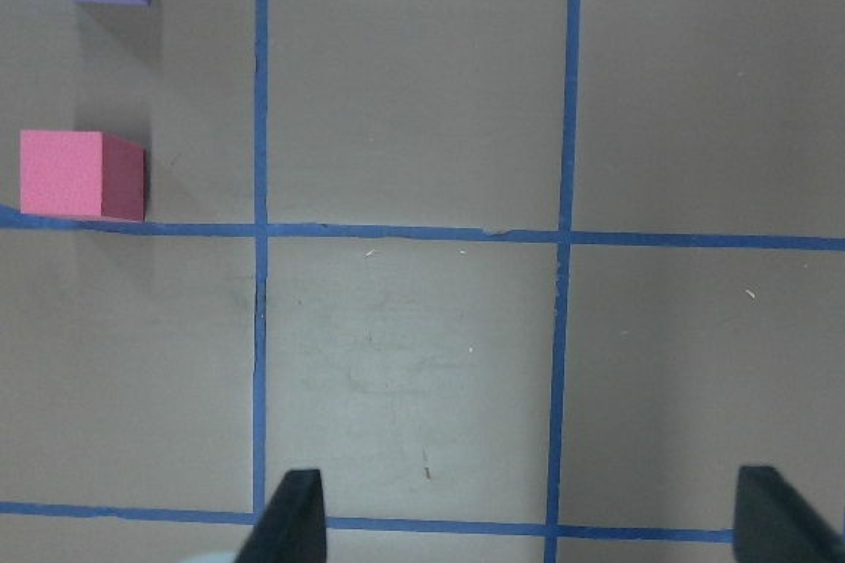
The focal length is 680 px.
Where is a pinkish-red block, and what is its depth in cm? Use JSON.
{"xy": [76, 174], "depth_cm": 48.0}
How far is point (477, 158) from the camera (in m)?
0.53
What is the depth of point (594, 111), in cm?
52.6
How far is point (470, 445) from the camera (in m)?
0.55
